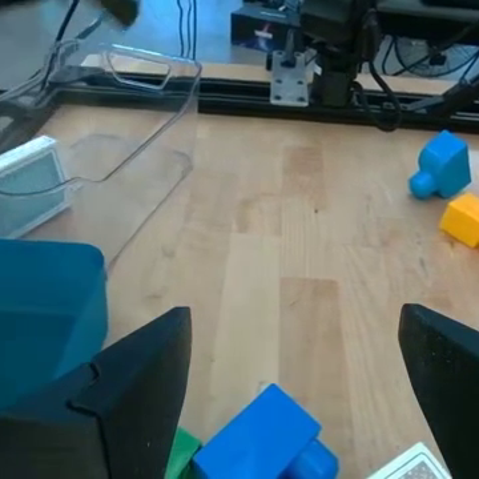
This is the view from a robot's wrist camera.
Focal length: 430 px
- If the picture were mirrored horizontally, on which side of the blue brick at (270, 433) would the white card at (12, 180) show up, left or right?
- Right.
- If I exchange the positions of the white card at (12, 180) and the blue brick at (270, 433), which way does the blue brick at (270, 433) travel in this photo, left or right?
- Left.
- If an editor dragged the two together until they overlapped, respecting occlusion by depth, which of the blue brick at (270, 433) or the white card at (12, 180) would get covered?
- The white card.
